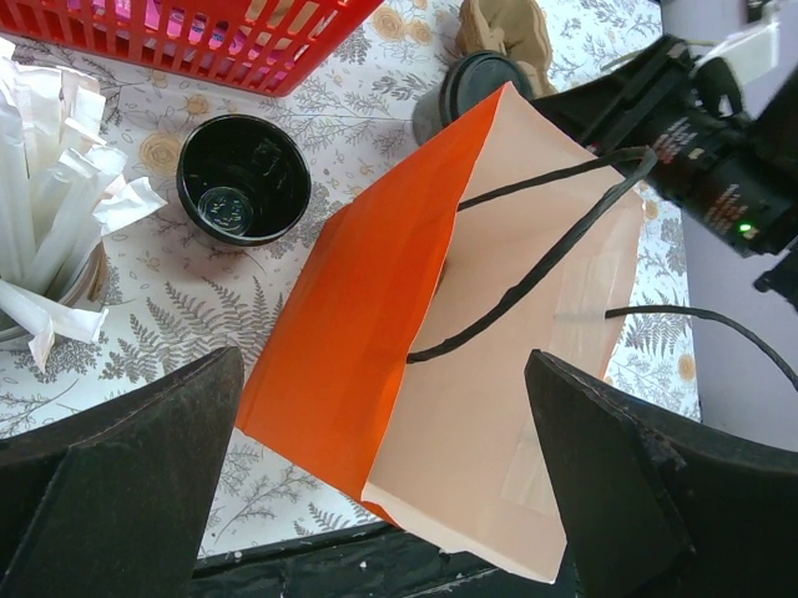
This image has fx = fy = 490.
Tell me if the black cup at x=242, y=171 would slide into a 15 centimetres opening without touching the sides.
Yes.
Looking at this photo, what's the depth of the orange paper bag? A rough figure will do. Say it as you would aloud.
Thirty-five centimetres.
